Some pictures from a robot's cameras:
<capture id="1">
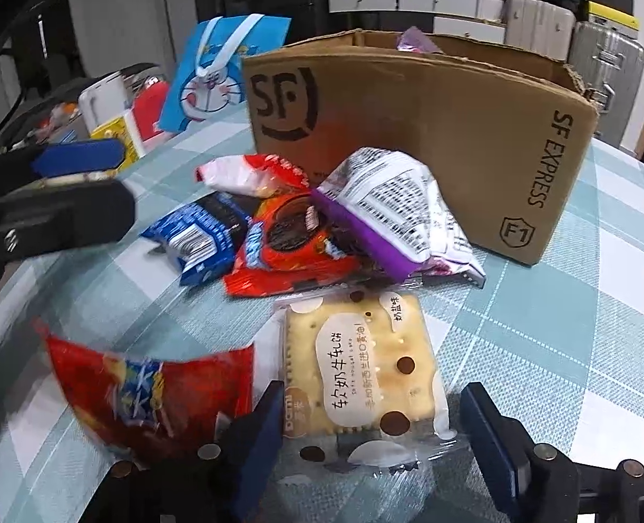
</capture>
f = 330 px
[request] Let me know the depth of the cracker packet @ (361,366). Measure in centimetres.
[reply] about 11.3 cm
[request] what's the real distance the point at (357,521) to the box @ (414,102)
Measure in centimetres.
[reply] about 17.8 cm
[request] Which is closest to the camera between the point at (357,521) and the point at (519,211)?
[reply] the point at (357,521)
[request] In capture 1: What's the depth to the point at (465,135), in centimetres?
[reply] about 13.3 cm
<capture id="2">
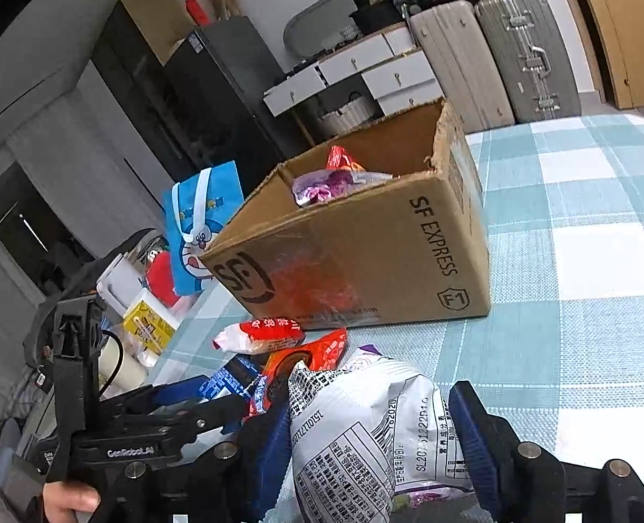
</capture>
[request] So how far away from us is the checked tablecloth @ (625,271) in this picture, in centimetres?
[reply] about 13.7 cm
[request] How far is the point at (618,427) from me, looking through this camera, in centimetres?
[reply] about 8.4 cm
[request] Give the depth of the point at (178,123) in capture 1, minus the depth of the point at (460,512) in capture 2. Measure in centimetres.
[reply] 48.5 cm
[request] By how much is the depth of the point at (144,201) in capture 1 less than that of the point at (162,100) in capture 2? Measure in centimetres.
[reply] 198.1 cm
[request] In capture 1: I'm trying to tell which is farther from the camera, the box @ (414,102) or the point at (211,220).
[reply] the point at (211,220)
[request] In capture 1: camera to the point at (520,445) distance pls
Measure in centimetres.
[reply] about 6.3 cm
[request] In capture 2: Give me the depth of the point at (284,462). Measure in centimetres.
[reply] about 8.4 cm
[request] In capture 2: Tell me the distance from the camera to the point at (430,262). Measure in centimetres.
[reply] about 16.6 cm
